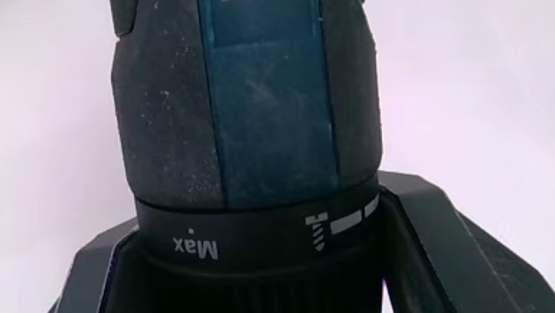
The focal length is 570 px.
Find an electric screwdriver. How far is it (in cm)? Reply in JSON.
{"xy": [244, 78], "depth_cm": 6.8}
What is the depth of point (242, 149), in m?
0.069
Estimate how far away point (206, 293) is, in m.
0.075
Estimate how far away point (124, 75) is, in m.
0.074
